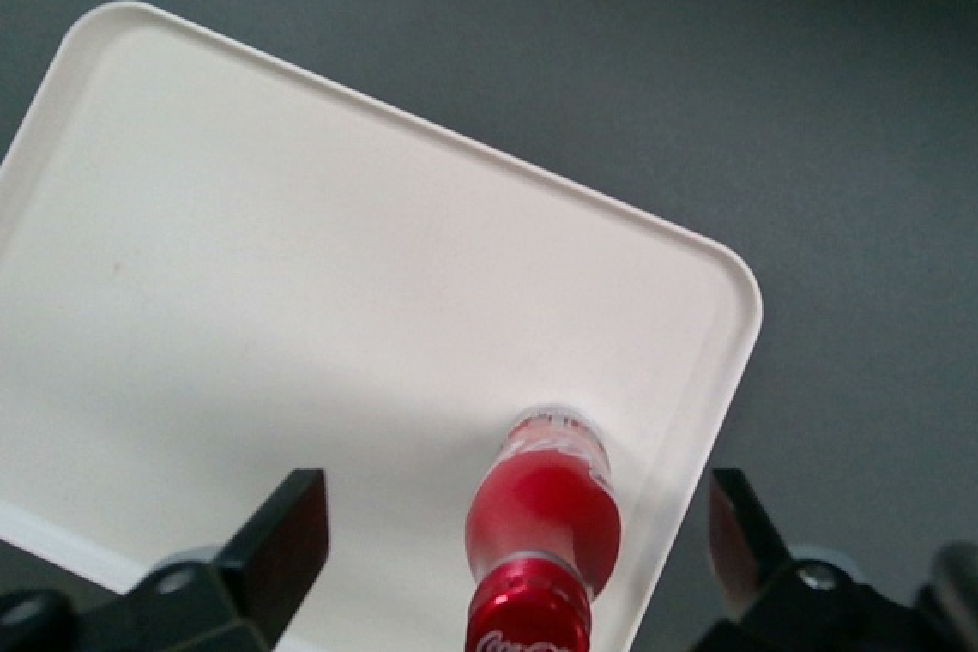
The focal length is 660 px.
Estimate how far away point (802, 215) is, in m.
0.33
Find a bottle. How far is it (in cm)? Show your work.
Pixel: (541, 531)
Endpoints: (465, 539), (620, 539)
Span in the image = 620 - 465 = 155 px
Physical span: about 4.6 cm
Distance from the camera = focal length * physical span / span in the image = 660 * 4.6 / 155 = 19.6 cm
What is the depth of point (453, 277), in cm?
32.6
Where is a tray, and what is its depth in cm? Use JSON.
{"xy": [304, 289], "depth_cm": 32.5}
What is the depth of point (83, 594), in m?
0.31
